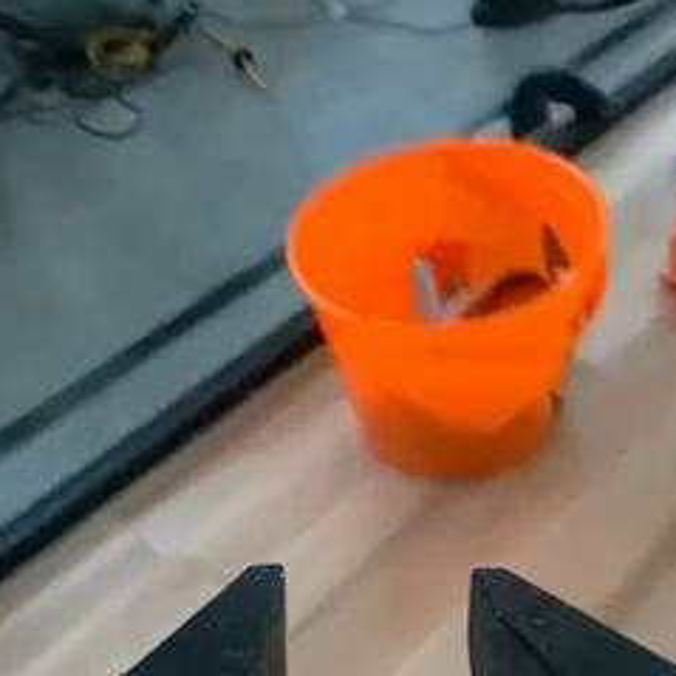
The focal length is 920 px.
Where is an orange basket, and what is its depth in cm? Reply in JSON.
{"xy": [462, 207], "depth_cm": 48.4}
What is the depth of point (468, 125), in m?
2.299
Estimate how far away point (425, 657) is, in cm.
40.2
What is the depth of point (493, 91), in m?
2.388
